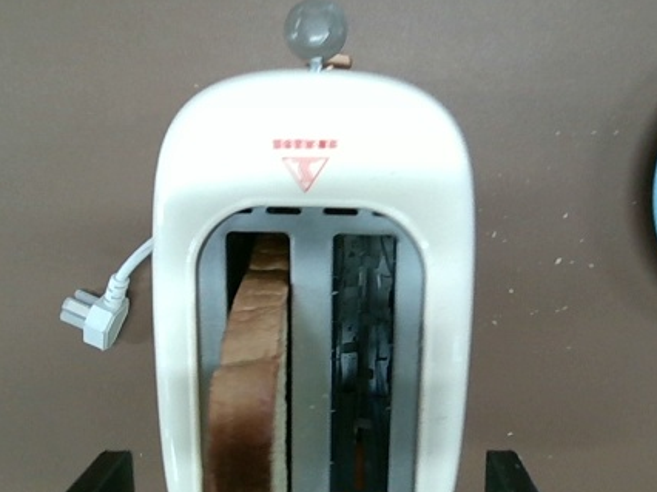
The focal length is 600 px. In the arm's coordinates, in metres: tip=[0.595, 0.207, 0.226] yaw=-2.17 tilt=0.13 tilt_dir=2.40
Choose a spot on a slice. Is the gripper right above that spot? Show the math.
Slice: at (253, 372)
Spot straight below the gripper: (327, 349)
Gap right in the picture ≈ -0.018 m
Gap up in the picture ≈ 0.018 m (measured parallel to the ground, though from here the point appears below the landing spot)
Picture right, in the arm's axes = (cos(yaw), sin(yaw)) = (cos(-2.17), sin(-2.17)) = (-0.564, -0.826)
Picture up, in the arm's axes = (-sin(yaw), cos(yaw)) = (0.826, -0.564)
Move = gap right × picture right + gap up × picture up = -0.018 × (-0.564, -0.826) + 0.018 × (0.826, -0.564) = (0.025, 0.005) m
Target = tip + move = (0.595, 0.207) + (0.025, 0.005) = (0.620, 0.212) m
Distance to move = √(0.025² + 0.005²) = 0.025 m
Lined up (within 0.02 m)? 0.025 ≥ 0.02, so no
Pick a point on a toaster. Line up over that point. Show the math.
Toaster: at (313, 125)
Spot straight below the gripper: (327, 349)
Gap right in the picture ≈ -0.002 m
Gap up in the picture ≈ 0.090 m
Picture right, in the arm's axes = (cos(yaw), sin(yaw)) = (cos(-2.17), sin(-2.17)) = (-0.564, -0.826)
Picture up, in the arm's axes = (-sin(yaw), cos(yaw)) = (0.826, -0.564)
Move = gap right × picture right + gap up × picture up = -0.002 × (-0.564, -0.826) + 0.090 × (0.826, -0.564) = (0.075, -0.049) m
Target = tip + move = (0.595, 0.207) + (0.075, -0.049) = (0.670, 0.158) m
Distance to move = √(0.075² + (-0.049)²) = 0.090 m
Lined up to begin with (within 0.02 m)? 0.090 ≥ 0.02, so no
